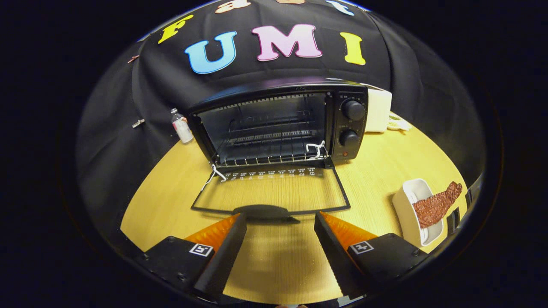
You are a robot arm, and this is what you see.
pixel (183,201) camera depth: 276 mm
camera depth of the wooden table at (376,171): 253 mm
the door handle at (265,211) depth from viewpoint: 187 mm
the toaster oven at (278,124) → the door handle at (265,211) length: 282 mm
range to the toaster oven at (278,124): 386 mm
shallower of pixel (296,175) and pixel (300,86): Pixel (300,86)
